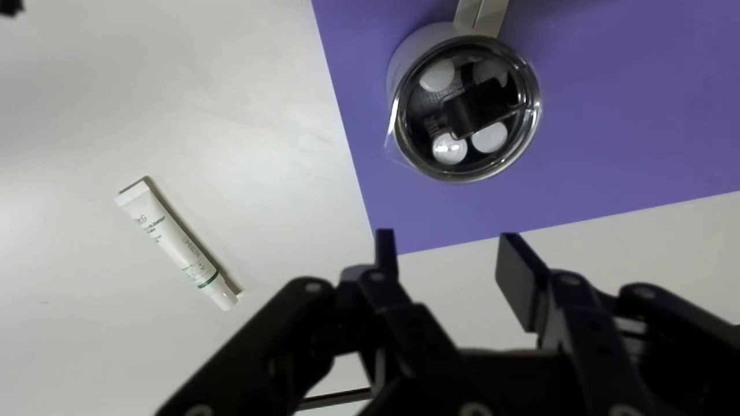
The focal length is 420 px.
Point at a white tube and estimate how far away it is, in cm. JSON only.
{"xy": [173, 240], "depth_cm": 37.7}
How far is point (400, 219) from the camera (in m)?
0.386
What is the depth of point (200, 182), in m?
0.368
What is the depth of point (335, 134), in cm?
34.8
